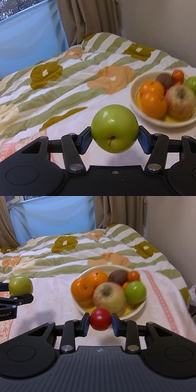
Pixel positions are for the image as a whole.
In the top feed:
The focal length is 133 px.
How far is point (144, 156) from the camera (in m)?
0.235
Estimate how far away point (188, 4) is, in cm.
64.9
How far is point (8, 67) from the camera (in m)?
0.994
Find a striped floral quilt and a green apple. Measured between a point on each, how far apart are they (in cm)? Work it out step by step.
Striped floral quilt: pixel (55, 86), depth ≈ 72.2 cm
Green apple: pixel (114, 128), depth ≈ 12.1 cm
Difference in the image plane ≈ 36.5 cm
Depth difference = 72.2 - 12.1 = 60.1 cm
Distance = √(difference in the image plane² + depth difference²) = √(36.5² + 60.1²) = 70.3 cm
